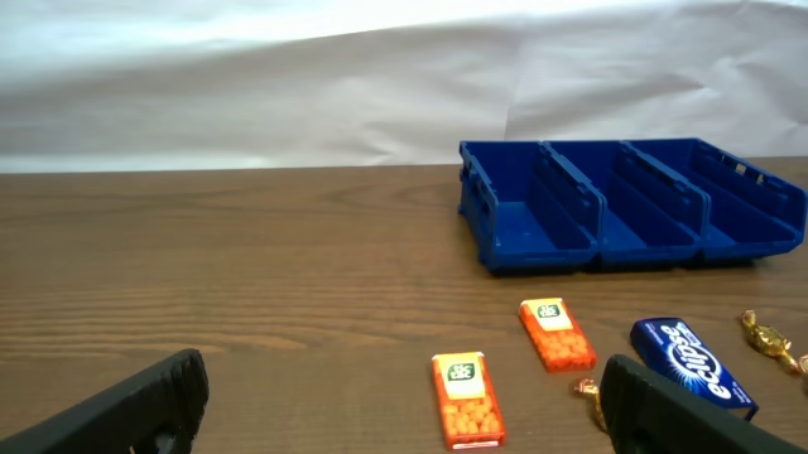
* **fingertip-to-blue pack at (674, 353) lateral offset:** right 0.188 m
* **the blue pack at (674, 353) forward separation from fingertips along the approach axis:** 0.159 m
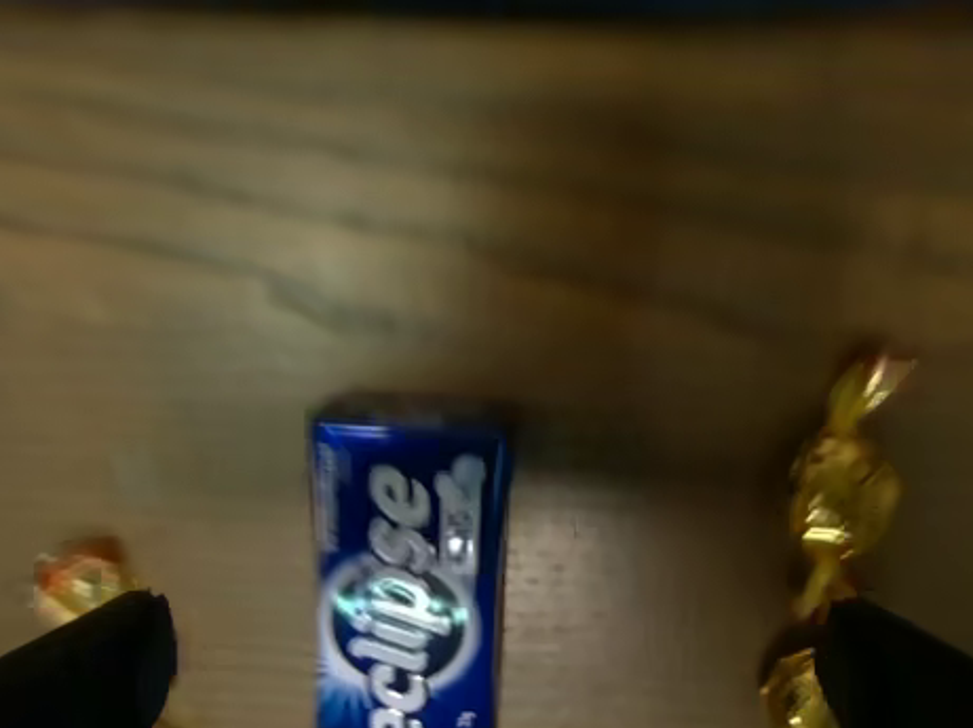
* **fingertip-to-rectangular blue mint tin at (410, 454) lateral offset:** left 0.017 m
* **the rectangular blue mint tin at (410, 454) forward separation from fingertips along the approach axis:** 0.030 m
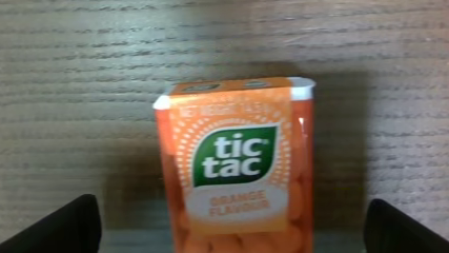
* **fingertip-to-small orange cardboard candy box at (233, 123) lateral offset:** right 0.002 m
